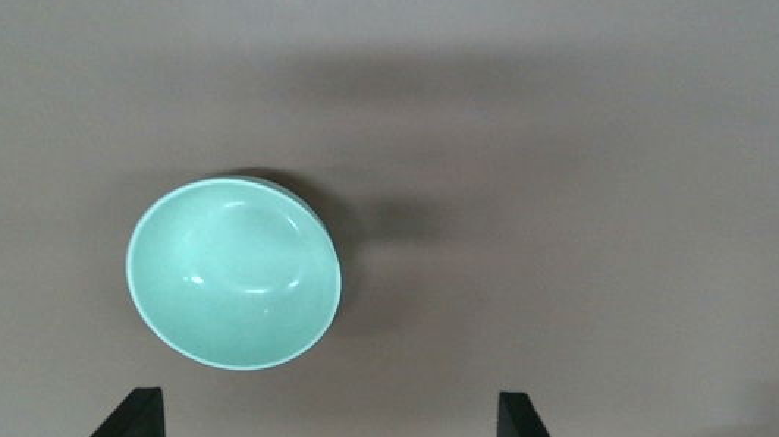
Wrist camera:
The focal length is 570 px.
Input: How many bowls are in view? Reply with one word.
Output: One
Input: How far left or right of the fingertips is the green bowl at pixel column 235, row 270? Answer in metres.
Output: My estimate is 0.086 m left.
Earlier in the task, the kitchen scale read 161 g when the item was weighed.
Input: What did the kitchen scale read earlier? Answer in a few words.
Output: It read 161 g.
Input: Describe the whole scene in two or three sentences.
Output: The camera looks down at a plain, greyish surface with a shiny, pale turquoise bowl resting on it. Soft shadows fall across the surface, and two dark gripper tips show at the bottom edge.
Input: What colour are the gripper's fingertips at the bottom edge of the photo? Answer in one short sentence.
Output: The gripper's fingertips are black.
Input: Suppose you drive the end effector forward by 0.5 m. Would you still come up short of the green bowl at pixel column 235, row 270? Return a boolean.
Output: false
